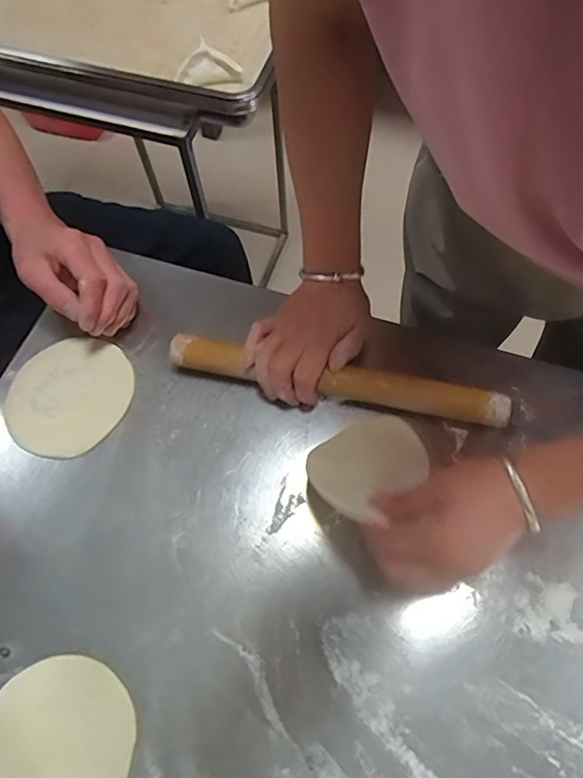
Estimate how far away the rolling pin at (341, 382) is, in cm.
48.2
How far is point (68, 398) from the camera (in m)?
0.488
